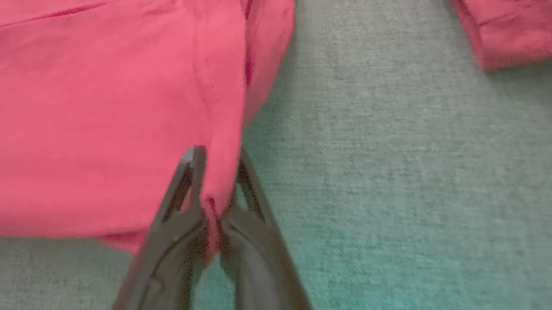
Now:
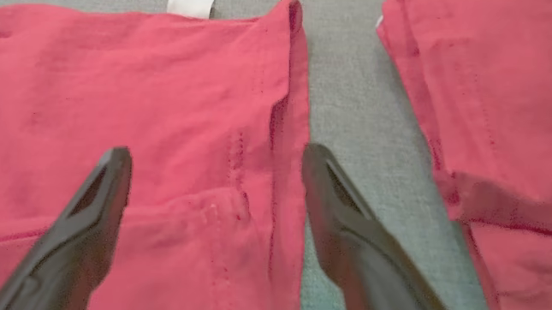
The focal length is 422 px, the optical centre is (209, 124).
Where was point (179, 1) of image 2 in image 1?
out of view
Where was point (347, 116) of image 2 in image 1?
out of view
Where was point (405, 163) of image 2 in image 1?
out of view
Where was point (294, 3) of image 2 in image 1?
out of view
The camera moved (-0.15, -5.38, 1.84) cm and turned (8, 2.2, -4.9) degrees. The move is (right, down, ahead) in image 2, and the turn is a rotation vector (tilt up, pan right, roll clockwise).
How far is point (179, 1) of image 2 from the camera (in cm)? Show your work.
In image 1: out of view, so can't triangulate
Depth: about 25.9 cm
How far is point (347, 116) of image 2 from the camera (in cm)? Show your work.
In image 1: out of view, so can't triangulate
Depth: about 18.7 cm
